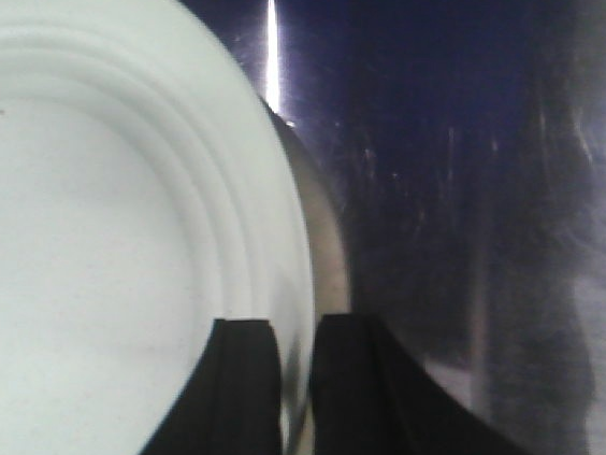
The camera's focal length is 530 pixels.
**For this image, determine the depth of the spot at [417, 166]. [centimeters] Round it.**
15 cm from the camera.

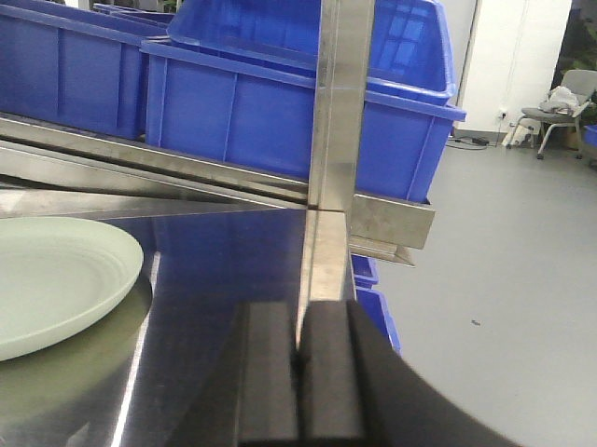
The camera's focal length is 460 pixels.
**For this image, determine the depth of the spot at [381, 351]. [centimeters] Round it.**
9 cm from the camera.

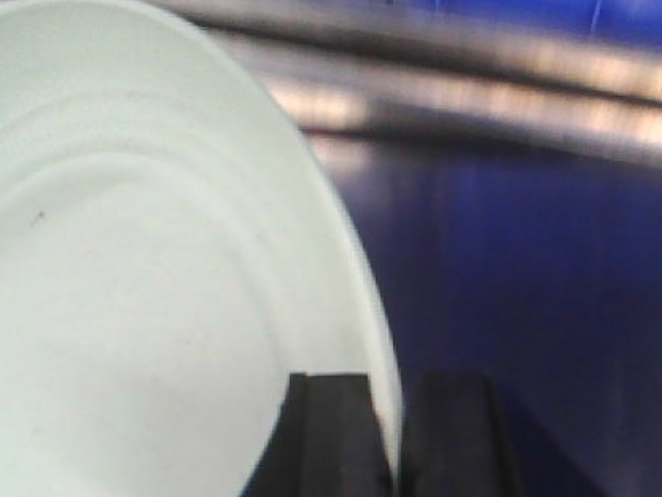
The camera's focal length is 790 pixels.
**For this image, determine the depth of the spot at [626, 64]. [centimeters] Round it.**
46 cm from the camera.

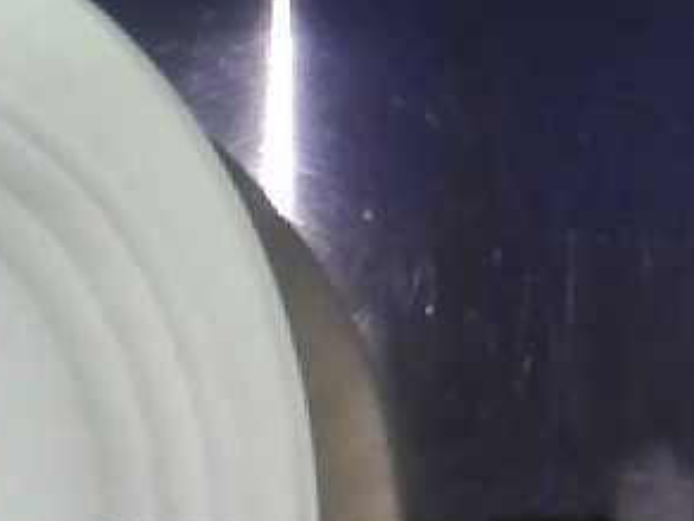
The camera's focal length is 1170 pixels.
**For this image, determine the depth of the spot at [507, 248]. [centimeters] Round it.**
18 cm from the camera.

